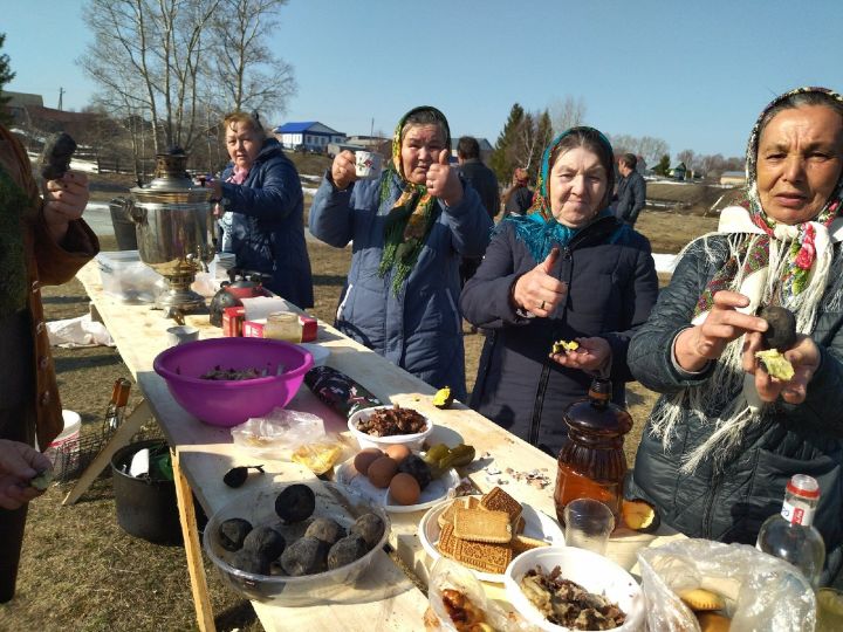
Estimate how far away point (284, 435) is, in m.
1.64
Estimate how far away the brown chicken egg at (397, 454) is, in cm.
149.1
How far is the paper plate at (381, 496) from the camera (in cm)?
140.3
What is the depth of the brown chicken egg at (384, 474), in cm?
139.8
